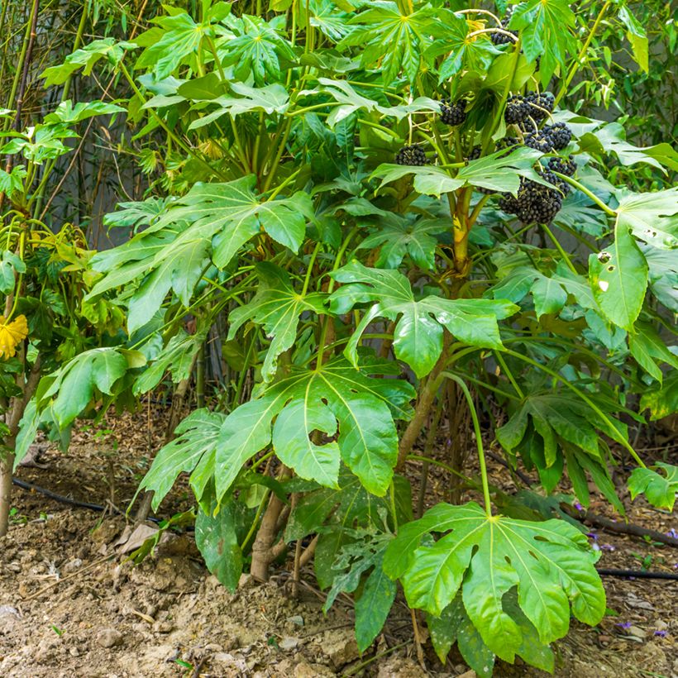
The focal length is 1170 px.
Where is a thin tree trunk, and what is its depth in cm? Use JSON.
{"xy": [169, 437], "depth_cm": 247.8}
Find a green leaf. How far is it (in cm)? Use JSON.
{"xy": [196, 242], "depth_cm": 161.3}
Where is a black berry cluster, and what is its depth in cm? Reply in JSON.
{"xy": [536, 199], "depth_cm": 152.4}
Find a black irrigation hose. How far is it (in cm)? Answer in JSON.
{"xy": [68, 499], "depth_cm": 232.3}
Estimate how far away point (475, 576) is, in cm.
149.4
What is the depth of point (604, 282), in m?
1.467
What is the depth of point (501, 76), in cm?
154.8
